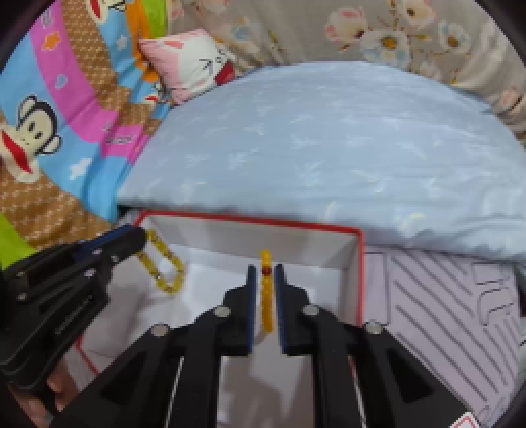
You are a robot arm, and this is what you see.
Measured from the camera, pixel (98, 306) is 6.4 cm away.
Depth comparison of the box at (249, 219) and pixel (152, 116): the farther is pixel (152, 116).
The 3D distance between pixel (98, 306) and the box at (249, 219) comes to 13.2 cm.
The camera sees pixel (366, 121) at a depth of 30.6 cm.
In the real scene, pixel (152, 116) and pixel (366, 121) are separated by 55.2 cm, point to point.
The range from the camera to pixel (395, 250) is 18.5 cm.
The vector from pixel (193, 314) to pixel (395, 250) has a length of 22.2 cm.
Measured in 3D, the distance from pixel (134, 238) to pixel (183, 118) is 46.7 cm.
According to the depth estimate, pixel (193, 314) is 18.6 cm from the camera.
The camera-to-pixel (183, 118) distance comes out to 47.2 cm.
